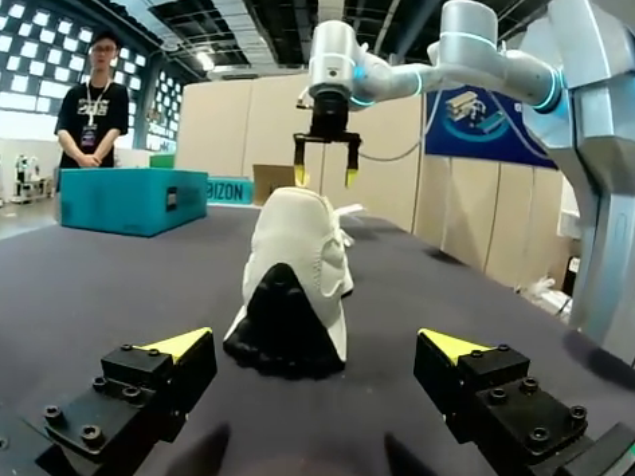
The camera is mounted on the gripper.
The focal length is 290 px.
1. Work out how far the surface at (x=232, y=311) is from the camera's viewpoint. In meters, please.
Roughly 0.26 m.
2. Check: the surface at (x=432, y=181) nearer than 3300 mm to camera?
Yes
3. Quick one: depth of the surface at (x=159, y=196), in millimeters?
Depth: 530 mm.
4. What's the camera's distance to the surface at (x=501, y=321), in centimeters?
Somewhere near 27 cm.
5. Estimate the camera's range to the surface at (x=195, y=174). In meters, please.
Depth: 0.72 m.
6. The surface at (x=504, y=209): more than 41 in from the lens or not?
Yes
